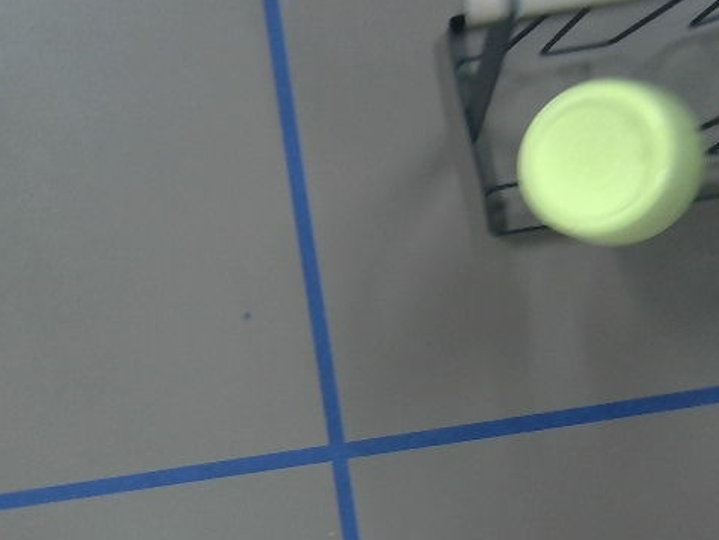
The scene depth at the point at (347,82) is 422 millimeters.
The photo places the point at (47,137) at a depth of 433 millimeters.
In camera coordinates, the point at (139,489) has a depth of 418 millimeters.
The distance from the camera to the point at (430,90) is 417 millimeters.
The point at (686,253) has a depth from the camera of 404 millimeters.
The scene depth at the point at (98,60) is 434 millimeters.
